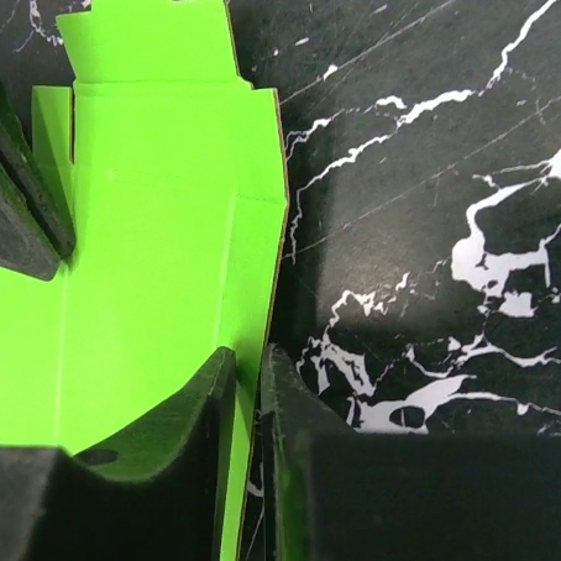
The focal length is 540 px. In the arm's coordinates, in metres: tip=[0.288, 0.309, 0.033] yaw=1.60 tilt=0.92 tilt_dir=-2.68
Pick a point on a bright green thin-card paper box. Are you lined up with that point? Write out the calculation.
Bright green thin-card paper box: pixel (31, 362)
Where the gripper would land if it went straight down: (272, 349)
Gap right in the picture: about -0.109 m
Gap up in the picture: about -0.013 m
Picture right, in the arm's axes = (cos(yaw), sin(yaw)) = (cos(1.60), sin(1.60)) = (-0.029, 1.000)
Picture up, in the arm's axes = (-sin(yaw), cos(yaw)) = (-1.000, -0.029)
Move = gap right * picture right + gap up * picture up = -0.109 * (-0.029, 1.000) + (-0.013) * (-1.000, -0.029) = (0.016, -0.109) m
Goal = tip + move = (0.288, 0.309) + (0.016, -0.109) = (0.304, 0.200) m
Length of the move = sqrt(0.016^2 + (-0.109)^2) = 0.110 m
Lined up (within 0.02 m)? 0.110 >= 0.02, so no
